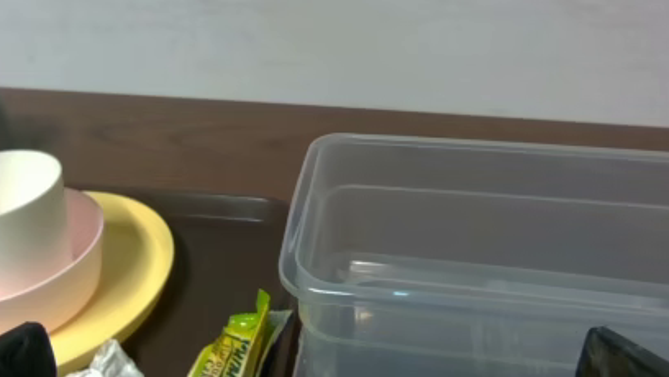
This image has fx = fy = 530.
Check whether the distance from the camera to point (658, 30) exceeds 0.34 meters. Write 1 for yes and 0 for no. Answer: 1
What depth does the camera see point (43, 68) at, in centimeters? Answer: 63.6 centimeters, roughly.
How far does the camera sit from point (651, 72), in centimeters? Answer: The camera is 55.4 centimeters from point (651, 72).
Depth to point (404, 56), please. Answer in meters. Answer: I'd say 0.577 meters.
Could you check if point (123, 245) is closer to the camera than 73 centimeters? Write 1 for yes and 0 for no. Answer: 1
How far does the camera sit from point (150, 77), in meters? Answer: About 0.627 meters from the camera.
